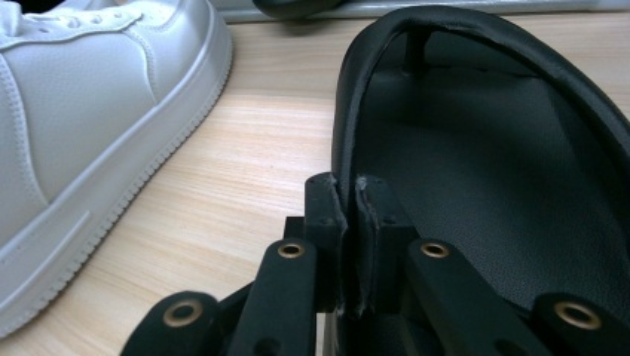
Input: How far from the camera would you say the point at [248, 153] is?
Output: 20 cm
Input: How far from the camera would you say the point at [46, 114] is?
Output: 15 cm
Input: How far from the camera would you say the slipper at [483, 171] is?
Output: 14 cm
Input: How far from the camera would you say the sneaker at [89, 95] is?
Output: 17 cm
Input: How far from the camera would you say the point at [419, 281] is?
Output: 6 cm
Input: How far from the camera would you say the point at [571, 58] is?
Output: 18 cm
